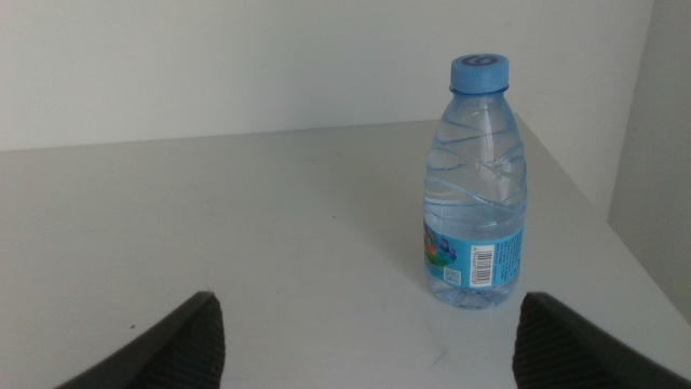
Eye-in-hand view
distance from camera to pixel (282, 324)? About 0.347m.
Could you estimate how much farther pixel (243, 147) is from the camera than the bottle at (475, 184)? About 0.312m.
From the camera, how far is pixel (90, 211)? About 0.499m.
